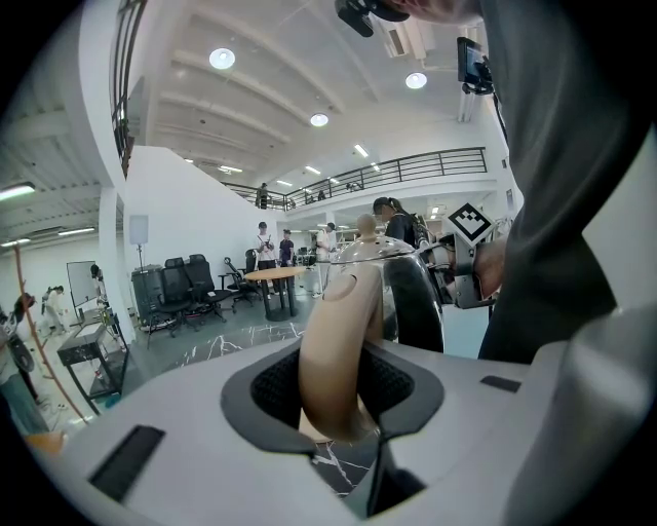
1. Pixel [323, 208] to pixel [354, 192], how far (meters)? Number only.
1.279
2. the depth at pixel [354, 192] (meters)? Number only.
4.636
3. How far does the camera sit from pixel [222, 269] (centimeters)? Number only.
327.2
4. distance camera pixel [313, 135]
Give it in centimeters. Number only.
526.2
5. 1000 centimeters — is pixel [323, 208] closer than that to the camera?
Yes
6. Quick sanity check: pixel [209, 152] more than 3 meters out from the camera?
Yes
